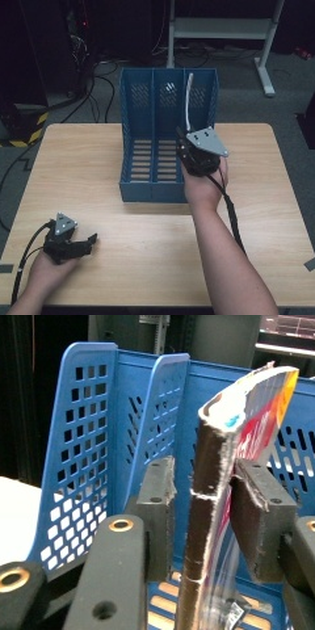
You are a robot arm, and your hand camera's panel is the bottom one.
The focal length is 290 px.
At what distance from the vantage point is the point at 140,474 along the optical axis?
0.246 m

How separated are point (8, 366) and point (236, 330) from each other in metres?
1.099

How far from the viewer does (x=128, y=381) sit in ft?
1.063

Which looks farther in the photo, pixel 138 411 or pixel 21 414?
pixel 21 414

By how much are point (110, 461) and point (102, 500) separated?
0.053m

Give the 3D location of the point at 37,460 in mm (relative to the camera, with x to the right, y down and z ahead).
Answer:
(-594, -62, 1471)

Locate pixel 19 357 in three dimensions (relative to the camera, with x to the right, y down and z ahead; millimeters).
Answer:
(-576, -481, 1235)

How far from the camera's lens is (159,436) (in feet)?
0.880

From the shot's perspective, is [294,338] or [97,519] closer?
[97,519]

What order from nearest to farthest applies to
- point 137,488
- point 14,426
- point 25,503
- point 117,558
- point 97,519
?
1. point 117,558
2. point 137,488
3. point 97,519
4. point 25,503
5. point 14,426

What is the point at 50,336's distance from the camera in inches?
49.24

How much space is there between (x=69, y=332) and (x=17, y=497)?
3.104 feet

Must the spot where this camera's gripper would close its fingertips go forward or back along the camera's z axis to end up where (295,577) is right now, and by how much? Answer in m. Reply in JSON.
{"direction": "back", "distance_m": 0.044}

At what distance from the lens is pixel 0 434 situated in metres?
1.410

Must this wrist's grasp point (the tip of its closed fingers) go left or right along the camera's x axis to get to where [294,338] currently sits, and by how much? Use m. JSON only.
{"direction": "right", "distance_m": 0.690}

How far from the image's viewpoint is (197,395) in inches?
11.74

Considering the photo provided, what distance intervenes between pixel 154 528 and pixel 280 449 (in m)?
0.242

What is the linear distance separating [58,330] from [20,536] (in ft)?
3.526

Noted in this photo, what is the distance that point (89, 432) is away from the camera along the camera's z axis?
0.310 m

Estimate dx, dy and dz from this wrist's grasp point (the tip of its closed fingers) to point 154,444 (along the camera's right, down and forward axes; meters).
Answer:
(-0.020, -0.032, 0.147)

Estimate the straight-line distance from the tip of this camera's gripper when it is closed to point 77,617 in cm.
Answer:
7.2

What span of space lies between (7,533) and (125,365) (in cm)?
30.7

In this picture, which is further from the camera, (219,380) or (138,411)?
(138,411)

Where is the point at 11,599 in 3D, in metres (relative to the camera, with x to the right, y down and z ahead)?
(-0.027, 0.023, 0.054)

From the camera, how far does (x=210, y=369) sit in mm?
283

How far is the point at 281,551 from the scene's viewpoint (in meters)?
0.074

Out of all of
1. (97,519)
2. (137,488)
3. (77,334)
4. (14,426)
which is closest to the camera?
(137,488)
